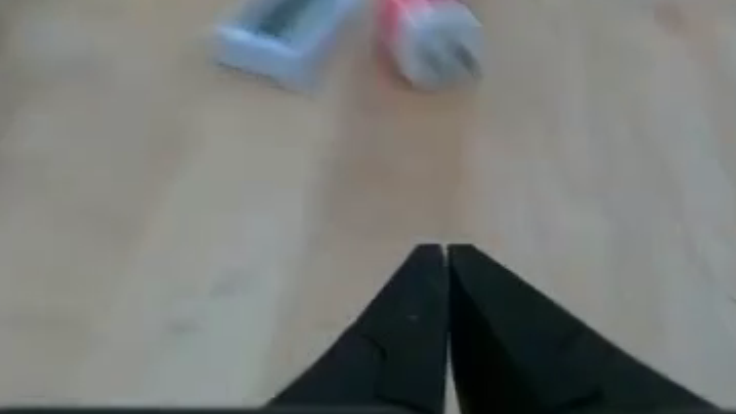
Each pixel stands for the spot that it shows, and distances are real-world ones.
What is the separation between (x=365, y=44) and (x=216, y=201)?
0.101 meters

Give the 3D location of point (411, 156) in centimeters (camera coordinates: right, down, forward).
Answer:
(1.5, -1.7, 22.7)

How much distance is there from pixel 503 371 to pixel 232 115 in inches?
7.24

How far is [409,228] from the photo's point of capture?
20.6 centimetres

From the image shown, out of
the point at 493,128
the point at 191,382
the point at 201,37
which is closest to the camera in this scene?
the point at 191,382

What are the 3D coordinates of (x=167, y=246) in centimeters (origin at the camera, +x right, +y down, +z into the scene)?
(-5.9, 1.1, 19.8)

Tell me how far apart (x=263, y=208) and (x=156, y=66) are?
0.087 m

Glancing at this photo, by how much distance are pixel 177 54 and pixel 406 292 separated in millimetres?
206

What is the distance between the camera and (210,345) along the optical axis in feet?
0.579

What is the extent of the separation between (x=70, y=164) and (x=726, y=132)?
232 millimetres

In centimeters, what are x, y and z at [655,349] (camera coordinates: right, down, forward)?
(7.7, 3.8, 18.0)

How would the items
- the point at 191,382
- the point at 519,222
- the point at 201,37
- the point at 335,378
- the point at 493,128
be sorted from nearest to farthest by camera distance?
the point at 335,378 < the point at 191,382 < the point at 519,222 < the point at 493,128 < the point at 201,37

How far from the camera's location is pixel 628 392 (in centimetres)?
6.1

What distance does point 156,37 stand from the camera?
268 mm

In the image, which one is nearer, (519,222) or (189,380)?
(189,380)

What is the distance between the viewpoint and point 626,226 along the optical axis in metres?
0.209

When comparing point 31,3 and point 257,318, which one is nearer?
point 257,318

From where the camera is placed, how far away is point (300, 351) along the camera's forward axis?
0.177 meters

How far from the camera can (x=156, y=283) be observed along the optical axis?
0.189m

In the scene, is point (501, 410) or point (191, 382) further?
point (191, 382)

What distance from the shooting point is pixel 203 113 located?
238mm

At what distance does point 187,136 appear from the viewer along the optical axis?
230 millimetres

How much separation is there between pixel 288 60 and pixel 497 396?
0.616ft
